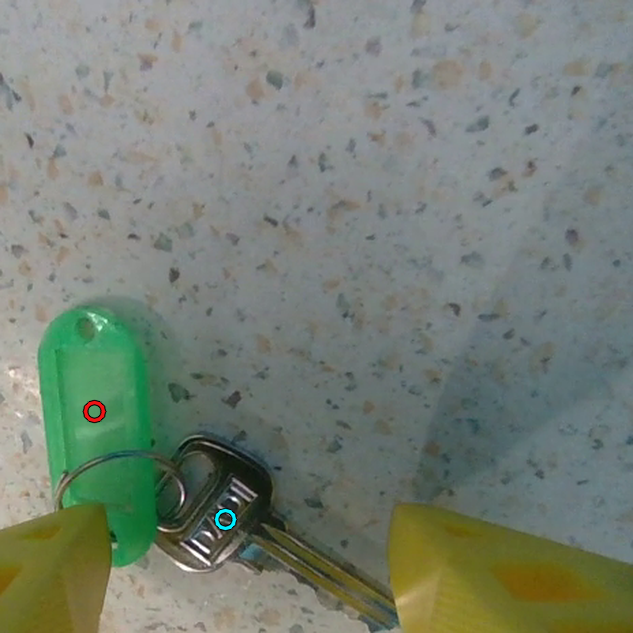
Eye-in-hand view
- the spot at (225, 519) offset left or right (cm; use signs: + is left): 0.4
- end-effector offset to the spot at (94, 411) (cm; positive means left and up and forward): [2.7, 1.7, 1.1]
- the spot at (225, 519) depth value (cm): 9.8
